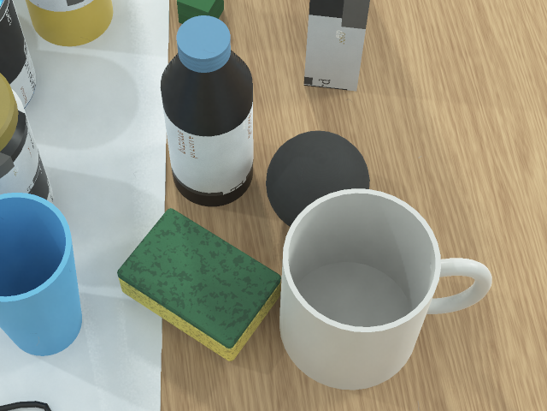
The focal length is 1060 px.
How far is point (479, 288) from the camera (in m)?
0.624
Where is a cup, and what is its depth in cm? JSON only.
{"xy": [30, 265], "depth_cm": 64.8}
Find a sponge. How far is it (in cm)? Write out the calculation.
Location: (200, 283)
Edges: (139, 243), (260, 322)
Apparent size = sqrt((260 - 139)^2 + (322 - 243)^2) = 145 px
Physical size ≈ 9.0 cm
Distance = focal length * physical size / apparent size = 1060 * 9.0 / 145 = 65.8 cm
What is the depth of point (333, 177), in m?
0.652
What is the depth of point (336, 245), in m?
0.666
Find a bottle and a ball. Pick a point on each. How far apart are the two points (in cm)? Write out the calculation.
Bottle: pixel (208, 115), depth ≈ 61.7 cm
Ball: pixel (312, 171), depth ≈ 65.1 cm
Gap across the image ≈ 6.9 cm
Depth gap = 65.1 - 61.7 = 3.4 cm
Distance = sqrt(gap across the image^2 + depth gap^2) = sqrt(6.9^2 + 3.4^2) = 7.7 cm
